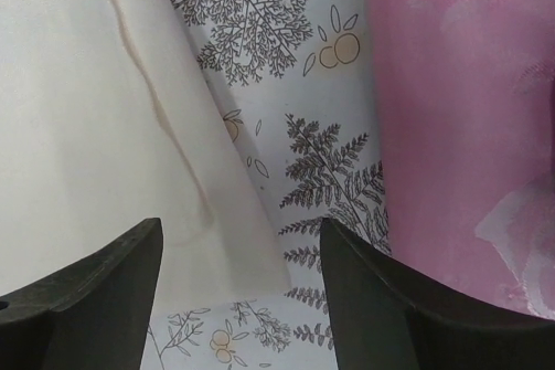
Tell me the sideways offset of the cream-white soft cloth napkin seen at (47, 77) relative to the end effector.
=> Something like 9.2 cm left.
What's the camera depth reading for the cream-white soft cloth napkin seen at (47, 77)?
=> The camera is 20.5 cm from the cream-white soft cloth napkin seen at (47, 77).
Looking at the gripper, is the pink placemat seen at (481, 2) off to its left or its right?
=> Should be right.
Along the line the hand is pointing, how far ahead of the fingertips does the pink placemat seen at (481, 2) lie?
=> Estimated 5.2 cm.
